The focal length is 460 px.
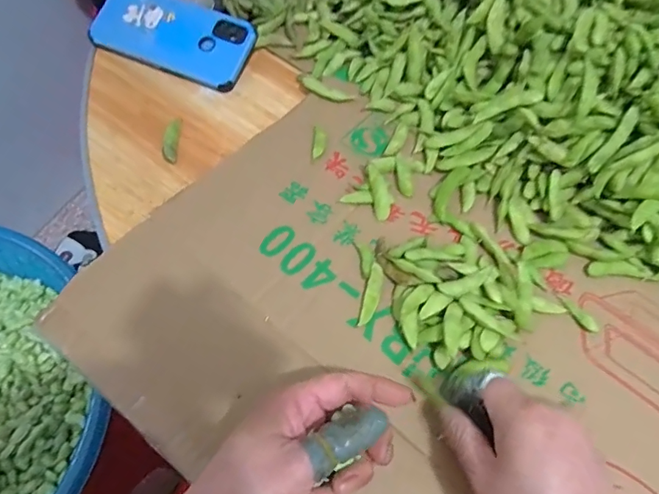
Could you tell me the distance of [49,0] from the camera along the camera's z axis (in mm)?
970

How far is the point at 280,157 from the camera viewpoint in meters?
0.425

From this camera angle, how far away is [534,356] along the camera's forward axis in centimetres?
35.7

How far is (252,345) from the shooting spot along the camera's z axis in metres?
0.340

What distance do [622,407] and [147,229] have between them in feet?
1.283

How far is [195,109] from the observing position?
1.496 feet

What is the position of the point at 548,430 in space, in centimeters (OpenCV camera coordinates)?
(11.7, 9.9, 24.5)

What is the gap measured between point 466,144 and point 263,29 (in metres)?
0.254

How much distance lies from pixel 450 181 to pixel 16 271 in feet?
1.672

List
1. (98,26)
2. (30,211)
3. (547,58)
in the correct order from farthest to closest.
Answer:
(30,211) > (98,26) > (547,58)

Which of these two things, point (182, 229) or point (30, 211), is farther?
point (30, 211)

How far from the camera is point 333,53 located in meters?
0.498

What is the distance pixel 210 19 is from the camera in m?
0.484

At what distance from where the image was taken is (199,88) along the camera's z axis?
465mm

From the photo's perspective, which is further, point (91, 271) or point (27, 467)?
point (27, 467)

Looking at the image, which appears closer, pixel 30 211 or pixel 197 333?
pixel 197 333

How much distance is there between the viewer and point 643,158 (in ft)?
1.295

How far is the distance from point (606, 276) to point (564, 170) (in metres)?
0.097

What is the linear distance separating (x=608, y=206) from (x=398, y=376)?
241 mm

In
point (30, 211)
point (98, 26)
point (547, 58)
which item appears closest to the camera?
point (547, 58)

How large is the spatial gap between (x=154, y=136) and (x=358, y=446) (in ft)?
1.090

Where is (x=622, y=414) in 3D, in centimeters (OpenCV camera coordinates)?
(21.8, 12.5, 34.4)

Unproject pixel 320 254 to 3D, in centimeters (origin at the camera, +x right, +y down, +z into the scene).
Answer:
(-0.7, 0.7, 38.4)
